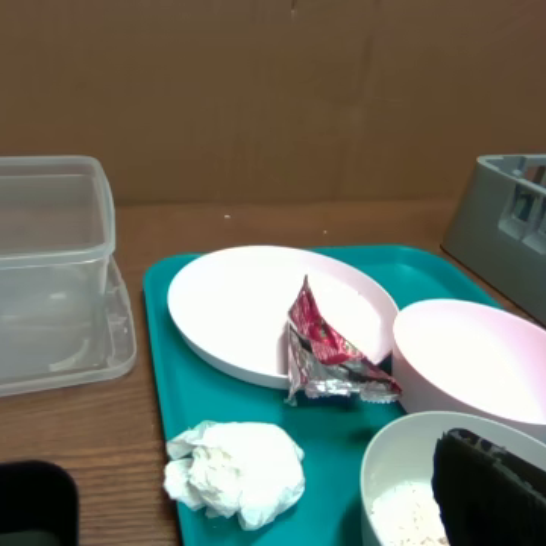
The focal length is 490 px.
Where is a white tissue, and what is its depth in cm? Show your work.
Pixel: (238, 476)
Edge pixels: (166, 474), (304, 478)
Size in the image = sqrt((304 - 166)^2 + (478 - 474)^2) = 138 px
True size: about 7.2 cm
Distance from the camera = focal length * true size / size in the image = 490 * 7.2 / 138 = 25.6 cm
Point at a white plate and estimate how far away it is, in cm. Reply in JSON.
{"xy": [235, 287], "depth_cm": 45.1}
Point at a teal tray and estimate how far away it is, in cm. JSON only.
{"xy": [202, 395], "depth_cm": 33.7}
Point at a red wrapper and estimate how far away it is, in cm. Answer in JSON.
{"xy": [329, 369], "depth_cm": 29.7}
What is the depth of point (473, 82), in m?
0.609
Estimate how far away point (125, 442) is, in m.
0.303
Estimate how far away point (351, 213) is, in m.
0.631
